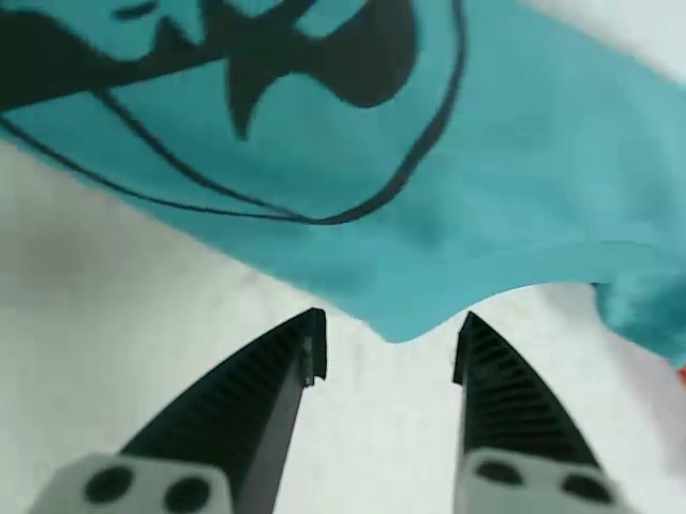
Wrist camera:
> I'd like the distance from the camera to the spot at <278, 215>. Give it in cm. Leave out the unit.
19.4
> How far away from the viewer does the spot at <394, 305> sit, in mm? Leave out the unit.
207
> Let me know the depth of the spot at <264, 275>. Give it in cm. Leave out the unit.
20.2
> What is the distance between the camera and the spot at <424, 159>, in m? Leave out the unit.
0.190
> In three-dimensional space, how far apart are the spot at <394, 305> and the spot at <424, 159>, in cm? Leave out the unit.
6.3
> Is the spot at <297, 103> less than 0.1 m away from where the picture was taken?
No.
